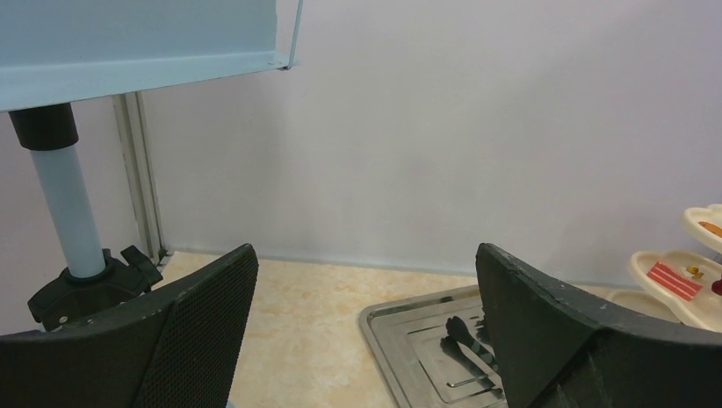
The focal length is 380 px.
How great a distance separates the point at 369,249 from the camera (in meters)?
0.782

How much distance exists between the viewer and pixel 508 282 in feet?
0.374

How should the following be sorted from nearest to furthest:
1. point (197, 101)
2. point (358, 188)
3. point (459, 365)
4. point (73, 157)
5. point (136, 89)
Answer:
point (136, 89) → point (73, 157) → point (459, 365) → point (197, 101) → point (358, 188)

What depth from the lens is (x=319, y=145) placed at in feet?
2.213

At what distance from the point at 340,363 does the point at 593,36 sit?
0.649 m

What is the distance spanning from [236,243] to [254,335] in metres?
0.235

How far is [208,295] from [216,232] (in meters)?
0.695

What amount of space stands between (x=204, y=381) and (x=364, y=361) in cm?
50.6

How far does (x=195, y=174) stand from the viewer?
695 millimetres

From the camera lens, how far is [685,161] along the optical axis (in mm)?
704

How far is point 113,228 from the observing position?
0.626m

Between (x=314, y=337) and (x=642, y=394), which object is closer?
(x=642, y=394)

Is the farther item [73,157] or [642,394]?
[73,157]

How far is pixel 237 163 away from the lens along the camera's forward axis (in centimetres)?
68.7

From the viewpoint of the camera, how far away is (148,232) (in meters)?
0.720

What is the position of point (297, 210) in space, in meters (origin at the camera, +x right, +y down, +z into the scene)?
(-0.122, 0.012, 0.735)

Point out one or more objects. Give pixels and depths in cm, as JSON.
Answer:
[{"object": "grey pole", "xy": [68, 213], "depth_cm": 21.5}]

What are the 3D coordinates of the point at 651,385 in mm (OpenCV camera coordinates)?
(46, 29, 58)
